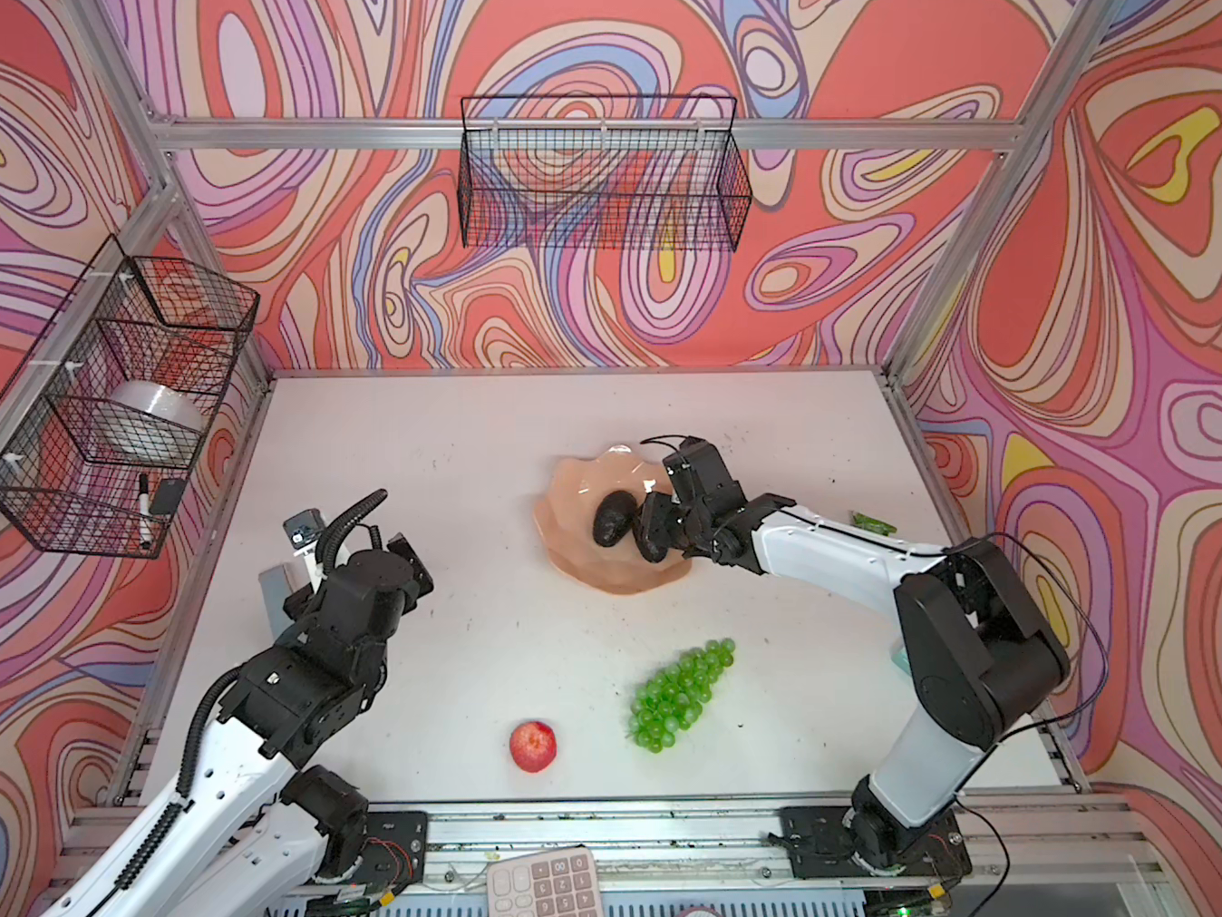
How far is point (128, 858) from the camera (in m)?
0.435
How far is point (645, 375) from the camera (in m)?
1.267
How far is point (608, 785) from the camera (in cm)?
80.1
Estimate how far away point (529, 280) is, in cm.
113.9
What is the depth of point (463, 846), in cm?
76.2
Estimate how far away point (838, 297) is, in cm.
117.1
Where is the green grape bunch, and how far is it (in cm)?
(664, 707), 81.3 cm
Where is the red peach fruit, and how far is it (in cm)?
(533, 745), 78.2 cm
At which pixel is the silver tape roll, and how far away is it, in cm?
(151, 397), 75.5 cm
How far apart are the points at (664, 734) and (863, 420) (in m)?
0.695
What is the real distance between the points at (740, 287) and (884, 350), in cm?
33.9
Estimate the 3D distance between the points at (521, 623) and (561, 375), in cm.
51.6
